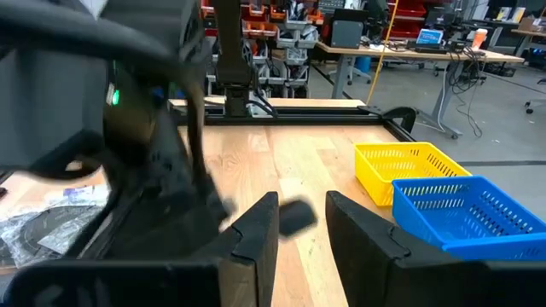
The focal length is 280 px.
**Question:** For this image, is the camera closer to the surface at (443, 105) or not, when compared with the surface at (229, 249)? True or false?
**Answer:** False

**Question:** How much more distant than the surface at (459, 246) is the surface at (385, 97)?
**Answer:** 315 cm

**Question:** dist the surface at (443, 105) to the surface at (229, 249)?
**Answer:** 327 cm

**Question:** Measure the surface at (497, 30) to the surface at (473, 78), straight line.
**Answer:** 262 cm

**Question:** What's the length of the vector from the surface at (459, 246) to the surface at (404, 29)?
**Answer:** 521 cm

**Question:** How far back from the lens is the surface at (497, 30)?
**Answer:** 449 cm

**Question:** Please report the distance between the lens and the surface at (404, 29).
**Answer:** 457 cm

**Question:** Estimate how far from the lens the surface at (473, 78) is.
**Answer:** 284 cm

